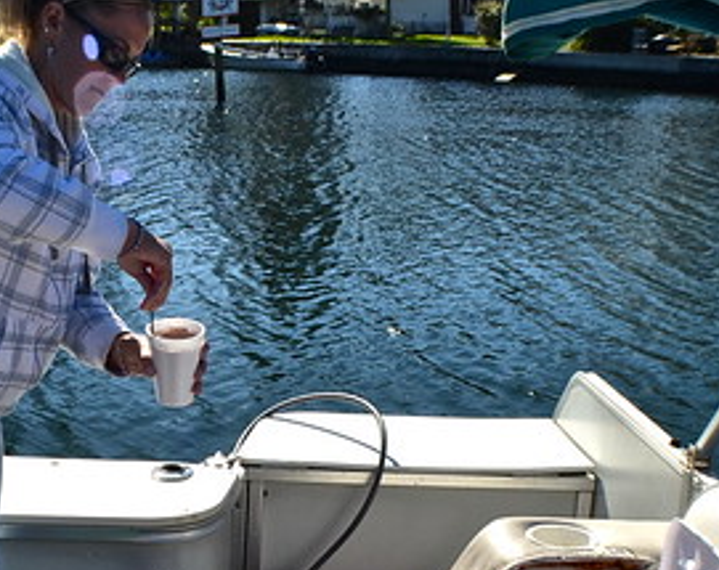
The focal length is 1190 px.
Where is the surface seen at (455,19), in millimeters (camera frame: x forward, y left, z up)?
(60363, -4809, 13253)

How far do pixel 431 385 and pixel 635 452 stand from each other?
820 cm

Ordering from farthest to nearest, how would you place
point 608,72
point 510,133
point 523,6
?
point 608,72, point 510,133, point 523,6

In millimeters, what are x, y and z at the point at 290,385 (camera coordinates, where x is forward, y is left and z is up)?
(11350, 657, -971)

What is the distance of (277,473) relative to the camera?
3.33 meters

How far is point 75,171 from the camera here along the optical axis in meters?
2.57

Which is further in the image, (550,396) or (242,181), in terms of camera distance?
(242,181)

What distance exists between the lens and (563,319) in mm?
13208

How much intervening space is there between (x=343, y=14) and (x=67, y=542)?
212 feet

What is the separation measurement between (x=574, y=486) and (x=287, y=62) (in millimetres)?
42587

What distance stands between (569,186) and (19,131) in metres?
18.9

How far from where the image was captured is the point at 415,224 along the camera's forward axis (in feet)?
58.5

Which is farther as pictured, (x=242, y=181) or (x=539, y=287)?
(x=242, y=181)

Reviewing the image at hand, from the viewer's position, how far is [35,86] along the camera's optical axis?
7.78 feet

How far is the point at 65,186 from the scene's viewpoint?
210 centimetres

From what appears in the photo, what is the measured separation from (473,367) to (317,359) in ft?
5.23

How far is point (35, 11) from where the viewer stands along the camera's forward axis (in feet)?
7.95

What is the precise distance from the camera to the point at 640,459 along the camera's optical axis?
3.22 metres

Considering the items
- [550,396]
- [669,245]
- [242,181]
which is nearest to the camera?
[550,396]

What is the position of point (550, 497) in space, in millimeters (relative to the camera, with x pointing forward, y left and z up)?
(3443, -559, -621)

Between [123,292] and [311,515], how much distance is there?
1089 cm

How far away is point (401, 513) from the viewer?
11.2 ft

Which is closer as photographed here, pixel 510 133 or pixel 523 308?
pixel 523 308
